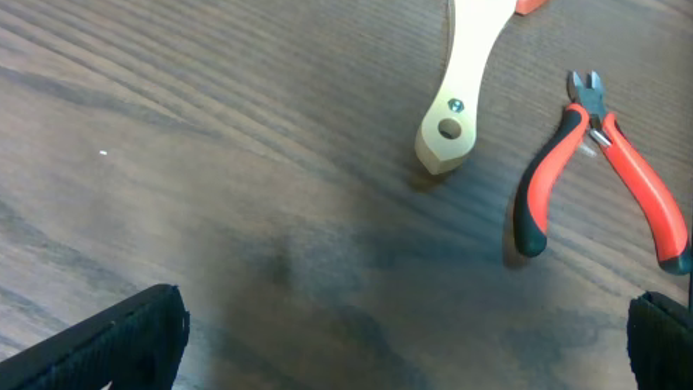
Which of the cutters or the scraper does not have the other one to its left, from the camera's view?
The scraper.

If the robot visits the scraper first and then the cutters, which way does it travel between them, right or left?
Right.

